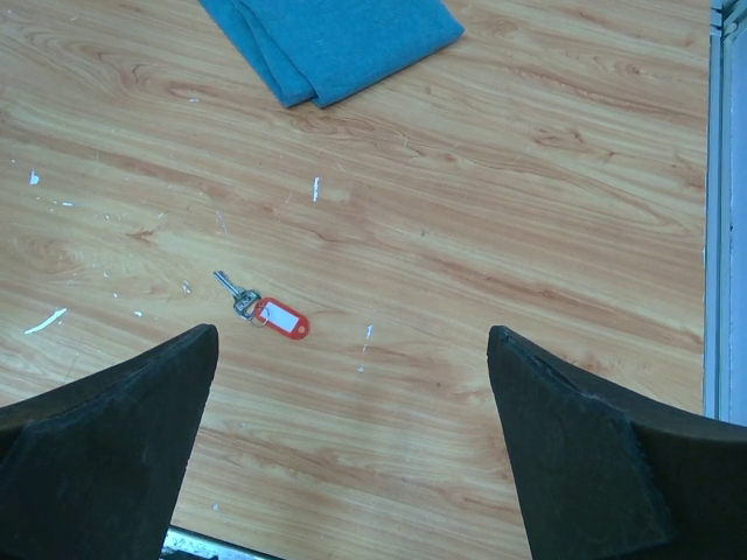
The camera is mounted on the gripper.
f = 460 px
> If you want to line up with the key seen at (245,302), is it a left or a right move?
left
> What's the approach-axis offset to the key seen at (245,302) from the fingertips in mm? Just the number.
149
